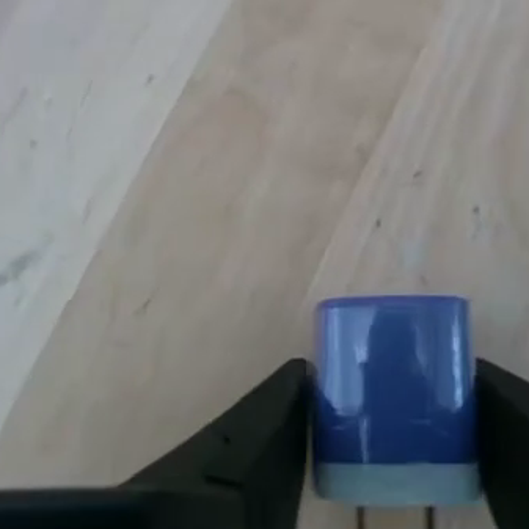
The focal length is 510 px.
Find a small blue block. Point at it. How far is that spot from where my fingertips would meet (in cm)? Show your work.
Where the fingertips would meet: at (382, 375), depth ≈ 11.0 cm
Small blue block: at (393, 397), depth ≈ 8.6 cm
Forward = object depth − fingertip depth = 8.6 − 11.0 = -2.4 cm
Right of the fingertips ≈ 0.0 cm
Down from the fingertips ≈ 0.0 cm
Total distance = √(forward² + right² + down²) = √((-2.4)² + 0.0² + 0.0²) = 2.4 cm
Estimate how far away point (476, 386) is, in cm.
9.3
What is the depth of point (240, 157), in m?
0.12
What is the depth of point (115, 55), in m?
0.12
